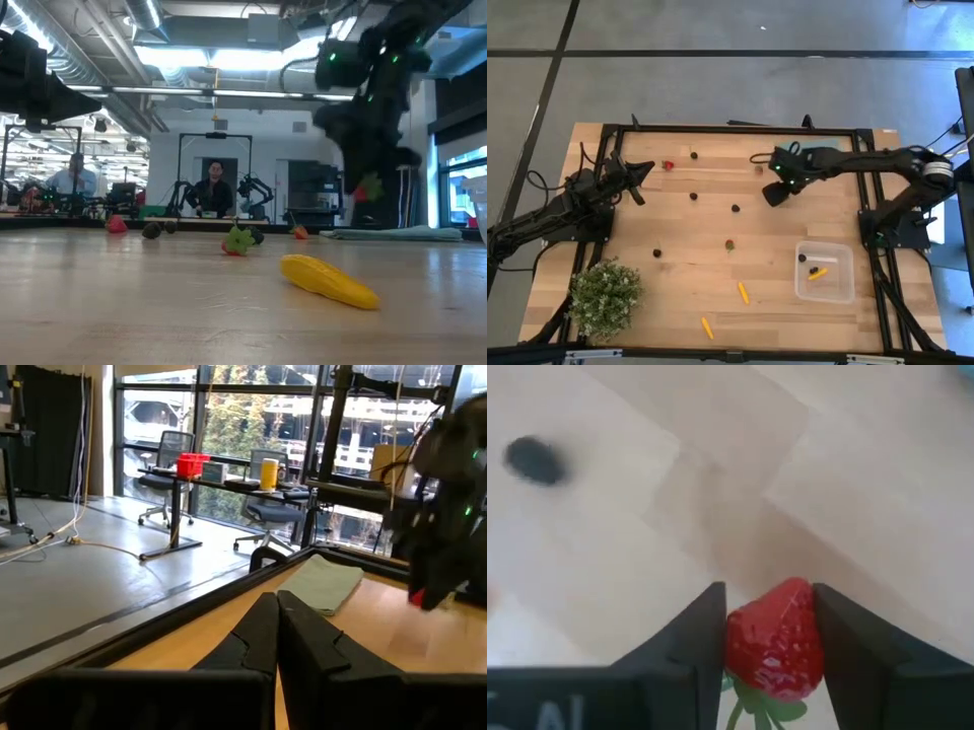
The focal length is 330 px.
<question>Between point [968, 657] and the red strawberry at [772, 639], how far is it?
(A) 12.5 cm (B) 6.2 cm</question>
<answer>(A) 12.5 cm</answer>
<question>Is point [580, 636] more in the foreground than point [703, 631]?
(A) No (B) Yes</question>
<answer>(A) No</answer>
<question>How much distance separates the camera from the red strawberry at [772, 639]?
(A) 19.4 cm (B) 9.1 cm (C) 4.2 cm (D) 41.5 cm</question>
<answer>(B) 9.1 cm</answer>
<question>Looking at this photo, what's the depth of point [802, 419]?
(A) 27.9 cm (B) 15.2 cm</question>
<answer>(B) 15.2 cm</answer>
